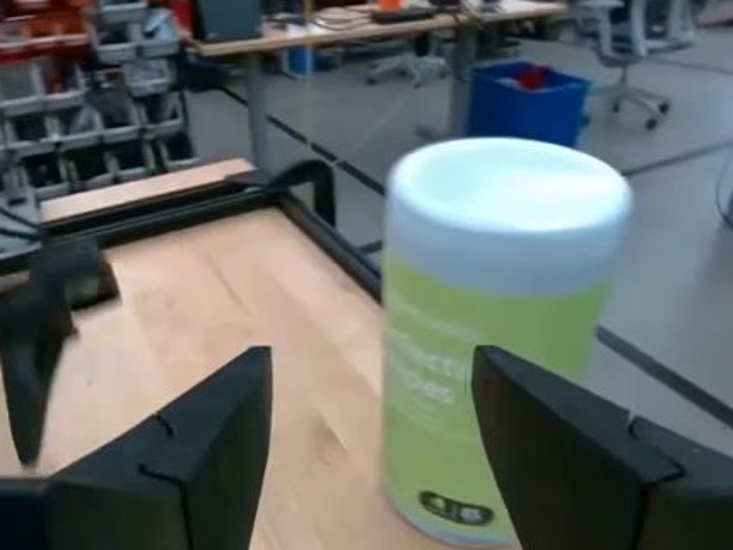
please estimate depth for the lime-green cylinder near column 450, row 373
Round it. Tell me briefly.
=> Its depth is about 26 cm.
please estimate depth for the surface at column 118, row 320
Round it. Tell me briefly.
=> Its depth is about 50 cm.
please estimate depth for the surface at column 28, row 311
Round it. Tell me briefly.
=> Its depth is about 25 cm.
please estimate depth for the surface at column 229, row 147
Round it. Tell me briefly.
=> Its depth is about 308 cm.
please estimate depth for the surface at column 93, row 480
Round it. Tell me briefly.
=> Its depth is about 5 cm.
